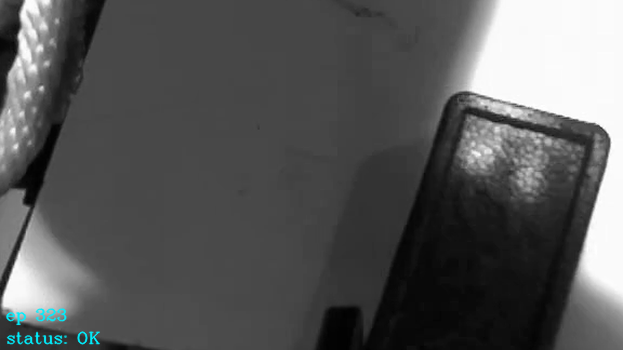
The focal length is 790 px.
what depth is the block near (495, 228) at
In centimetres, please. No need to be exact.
23 centimeters
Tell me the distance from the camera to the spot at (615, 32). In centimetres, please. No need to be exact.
26 centimeters
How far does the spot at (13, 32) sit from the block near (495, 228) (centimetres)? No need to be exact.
25 centimeters
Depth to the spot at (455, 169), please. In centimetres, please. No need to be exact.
24 centimeters
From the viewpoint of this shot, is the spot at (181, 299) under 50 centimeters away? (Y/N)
Y
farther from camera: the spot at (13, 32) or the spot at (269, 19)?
the spot at (13, 32)
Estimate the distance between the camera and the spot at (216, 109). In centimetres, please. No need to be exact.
28 centimeters
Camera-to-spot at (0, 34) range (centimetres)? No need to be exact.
38 centimeters
